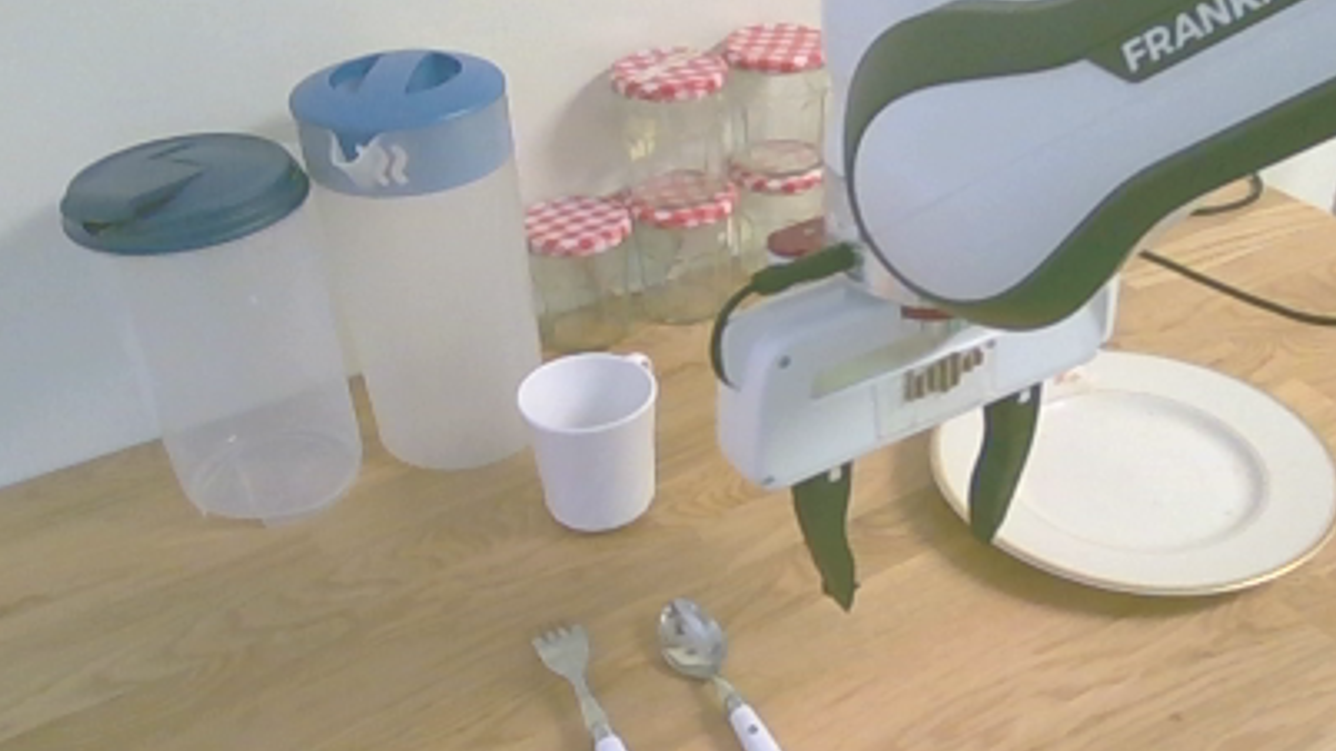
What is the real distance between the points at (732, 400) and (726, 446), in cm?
2.6
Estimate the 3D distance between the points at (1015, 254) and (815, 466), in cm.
21.6
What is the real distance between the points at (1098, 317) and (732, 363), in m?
0.186
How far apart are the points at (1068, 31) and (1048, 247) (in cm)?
5.8
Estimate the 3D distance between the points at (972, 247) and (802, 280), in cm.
15.5
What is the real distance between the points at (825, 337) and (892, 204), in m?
0.144
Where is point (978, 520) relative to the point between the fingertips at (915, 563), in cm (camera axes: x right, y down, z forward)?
3.3, -2.1, 1.0
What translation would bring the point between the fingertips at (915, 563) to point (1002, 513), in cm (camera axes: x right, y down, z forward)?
4.3, -2.5, -0.2
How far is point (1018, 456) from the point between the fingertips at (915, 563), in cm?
7.5
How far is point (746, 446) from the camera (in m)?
0.535
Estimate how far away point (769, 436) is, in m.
0.535
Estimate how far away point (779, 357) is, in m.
0.516
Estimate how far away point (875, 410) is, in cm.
56.0
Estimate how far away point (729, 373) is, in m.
0.528
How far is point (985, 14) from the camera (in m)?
0.355
